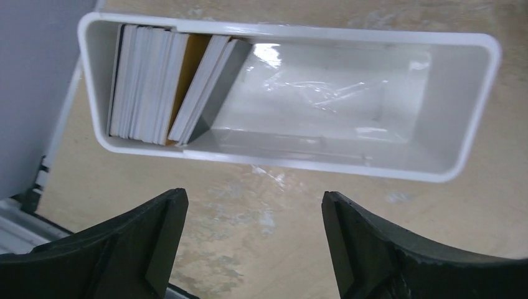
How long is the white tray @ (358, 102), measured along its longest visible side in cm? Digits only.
26.9
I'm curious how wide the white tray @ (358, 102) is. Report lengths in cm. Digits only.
9.5
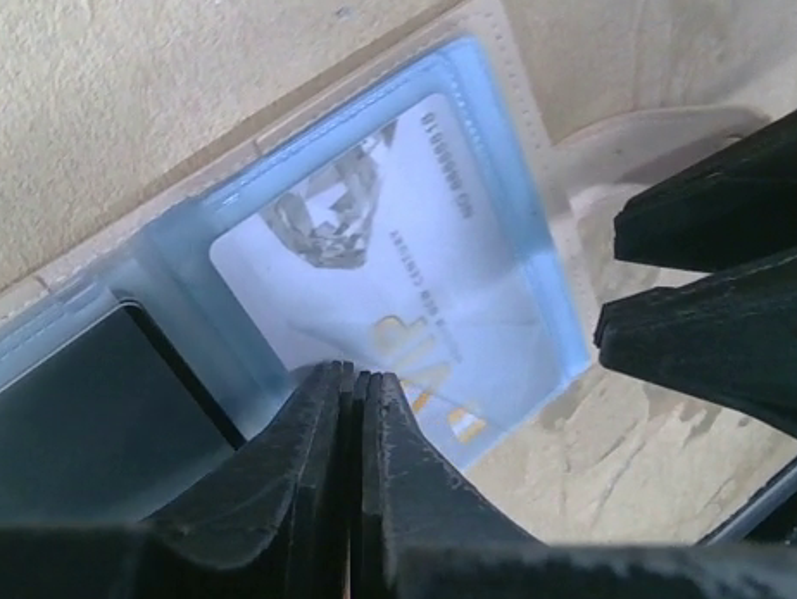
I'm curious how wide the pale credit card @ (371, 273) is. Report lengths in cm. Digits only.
5.3
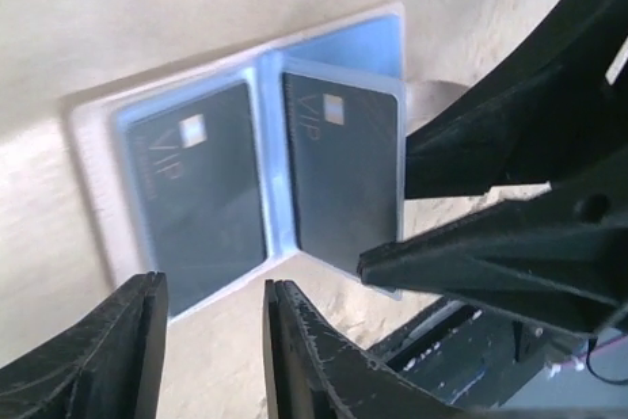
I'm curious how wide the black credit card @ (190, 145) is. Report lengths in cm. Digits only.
5.1
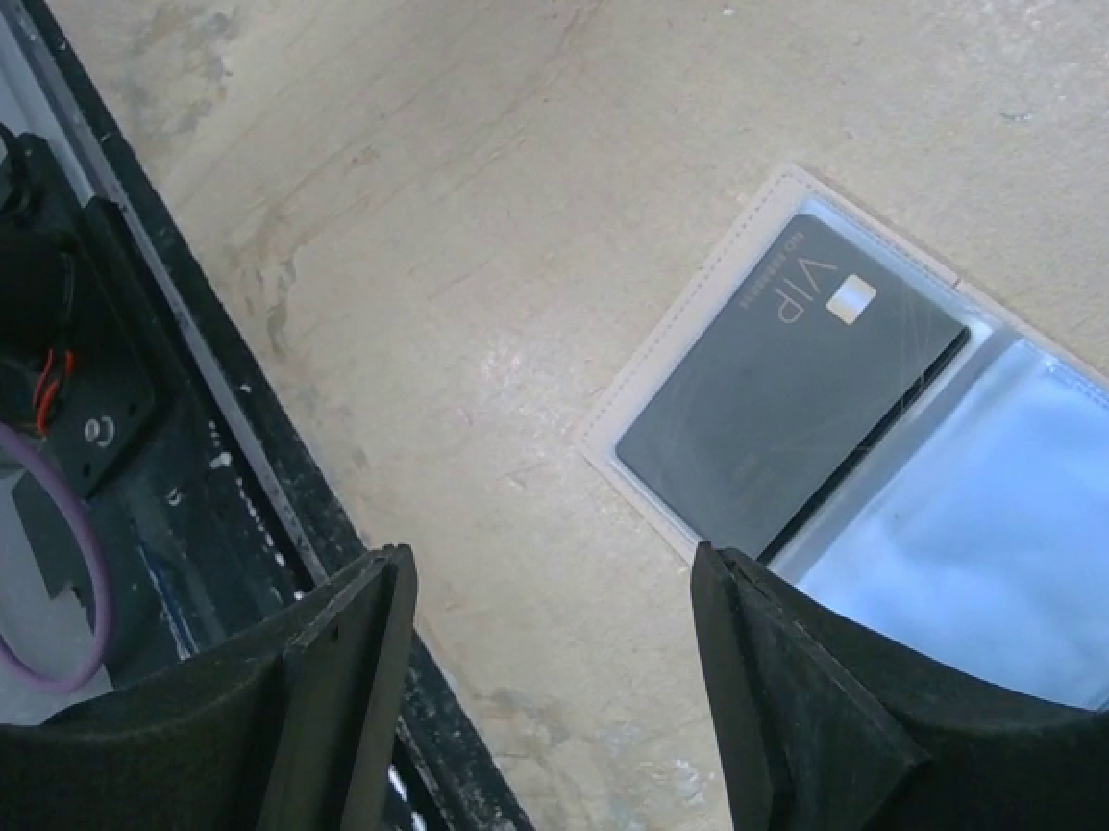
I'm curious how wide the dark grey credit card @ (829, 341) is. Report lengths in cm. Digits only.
5.3
